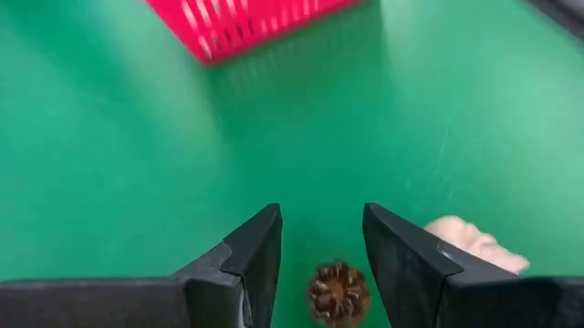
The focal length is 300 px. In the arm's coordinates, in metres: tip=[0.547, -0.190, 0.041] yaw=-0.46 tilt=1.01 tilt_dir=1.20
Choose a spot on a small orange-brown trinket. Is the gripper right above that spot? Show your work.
Small orange-brown trinket: pixel (337, 292)
Going straight down, the gripper lands at: (324, 234)
Gap right in the picture ≈ 0.003 m
Gap up in the picture ≈ -0.023 m
Picture right, in the arm's axes = (cos(yaw), sin(yaw)) = (cos(-0.46), sin(-0.46)) = (0.896, -0.444)
Picture up, in the arm's axes = (-sin(yaw), cos(yaw)) = (0.444, 0.896)
Move = gap right · picture right + gap up · picture up = 0.003 · (0.896, -0.444) + (-0.023) · (0.444, 0.896) = (-0.008, -0.022) m
Target = tip + move = (0.547, -0.190) + (-0.008, -0.022) = (0.539, -0.212) m
Length of the move = √((-0.008)² + (-0.022)²) = 0.023 m
Lined up (within 0.02 m)? 0.023 ≥ 0.02, so no
